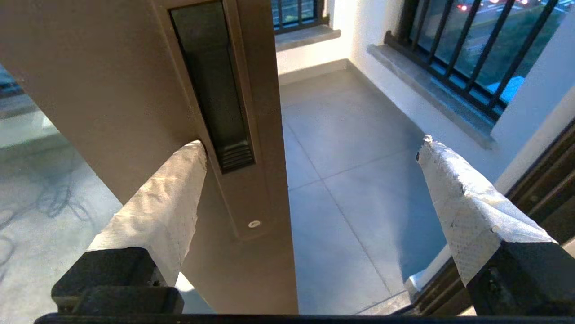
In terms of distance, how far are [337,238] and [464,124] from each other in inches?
29.84

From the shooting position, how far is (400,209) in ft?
4.34

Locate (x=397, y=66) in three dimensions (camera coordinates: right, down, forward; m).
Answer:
(0.593, -0.539, 1.558)

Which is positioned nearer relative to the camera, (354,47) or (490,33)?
(490,33)

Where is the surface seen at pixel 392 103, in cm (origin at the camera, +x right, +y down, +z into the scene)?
(63.4, -38.5, 175.1)

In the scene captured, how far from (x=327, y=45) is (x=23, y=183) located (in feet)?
6.14

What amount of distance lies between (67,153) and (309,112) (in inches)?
53.88

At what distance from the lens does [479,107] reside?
1291 millimetres

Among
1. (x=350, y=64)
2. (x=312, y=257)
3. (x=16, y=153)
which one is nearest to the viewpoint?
(x=312, y=257)

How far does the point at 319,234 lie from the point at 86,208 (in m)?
1.09

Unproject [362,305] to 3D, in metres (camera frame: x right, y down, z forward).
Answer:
(0.278, 0.506, 1.071)

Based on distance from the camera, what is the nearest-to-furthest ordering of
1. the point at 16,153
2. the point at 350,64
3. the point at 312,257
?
the point at 312,257 < the point at 16,153 < the point at 350,64

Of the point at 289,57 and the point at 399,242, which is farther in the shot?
the point at 289,57

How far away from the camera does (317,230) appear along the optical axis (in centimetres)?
126.9

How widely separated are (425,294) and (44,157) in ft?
6.33

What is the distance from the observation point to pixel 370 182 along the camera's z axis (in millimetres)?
1426

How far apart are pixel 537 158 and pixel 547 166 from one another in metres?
0.02

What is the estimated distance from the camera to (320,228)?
127.5 centimetres

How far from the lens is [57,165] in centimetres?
152.8

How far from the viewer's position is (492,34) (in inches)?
46.22

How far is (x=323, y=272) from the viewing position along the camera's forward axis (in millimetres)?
1154

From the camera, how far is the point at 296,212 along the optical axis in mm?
1324

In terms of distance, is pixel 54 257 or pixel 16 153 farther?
pixel 16 153
